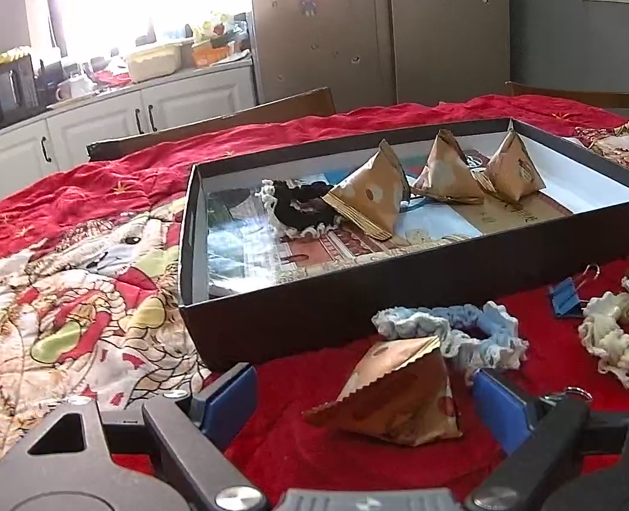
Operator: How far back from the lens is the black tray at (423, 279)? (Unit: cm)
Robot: 21 centimeters.
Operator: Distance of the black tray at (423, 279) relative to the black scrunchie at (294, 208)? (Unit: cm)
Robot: 12 centimeters.
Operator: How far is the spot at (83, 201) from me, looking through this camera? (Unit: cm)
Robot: 44 centimeters.
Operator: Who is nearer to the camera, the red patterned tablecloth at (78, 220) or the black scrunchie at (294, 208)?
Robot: The black scrunchie.
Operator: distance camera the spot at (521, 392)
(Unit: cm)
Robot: 11 centimeters.
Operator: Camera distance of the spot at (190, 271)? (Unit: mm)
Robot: 238 millimeters.
